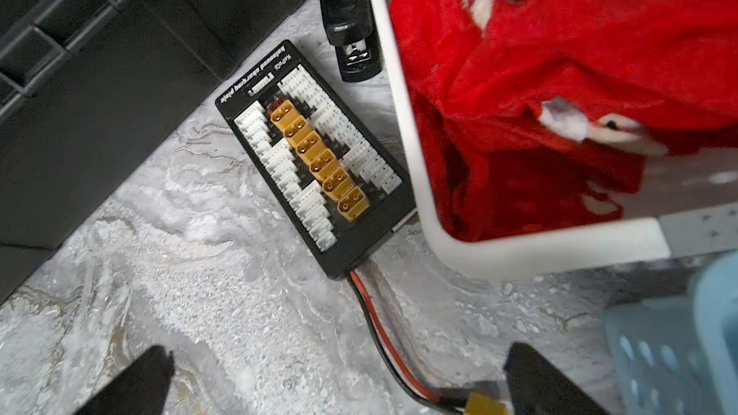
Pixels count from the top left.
Query: How far apart are the jaw tips and the connector board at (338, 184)? Tell me briefly.
Result: Around 10.6cm, I'd say.
Query: How far do the arm's fingertips sit from the light-blue plastic basket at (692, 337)? Answer in a sentence.
Result: The light-blue plastic basket is 9.9cm away.
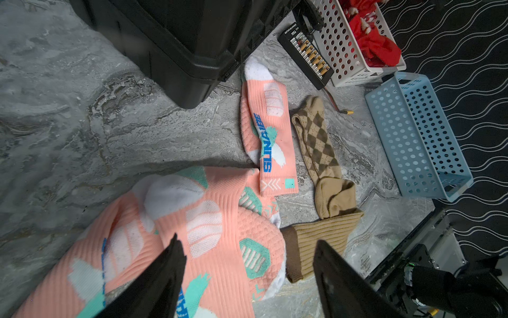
Query: How far apart are the jaw tips and the tan ribbed sock at (332, 230)? Tell me briefly.
Result: Around 26.5cm, I'd say.
Query: How far do the arm's fingertips sit from the black toolbox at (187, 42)? Answer in a sentence.
Result: The black toolbox is 15.4cm away.
